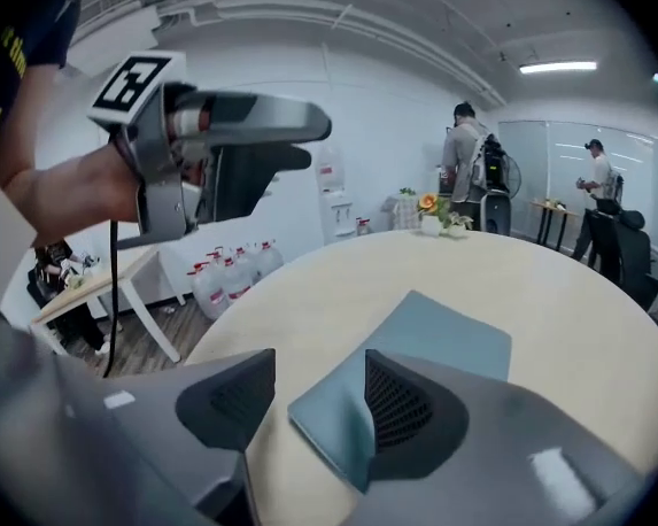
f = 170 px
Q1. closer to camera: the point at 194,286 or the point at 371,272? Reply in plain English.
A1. The point at 371,272 is the nearer one.

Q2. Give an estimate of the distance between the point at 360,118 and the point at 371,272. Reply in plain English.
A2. They're about 7.1 ft apart.

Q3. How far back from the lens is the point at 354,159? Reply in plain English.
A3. Looks like 6.0 ft.

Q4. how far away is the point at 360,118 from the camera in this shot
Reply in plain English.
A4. It's about 5.5 ft away.

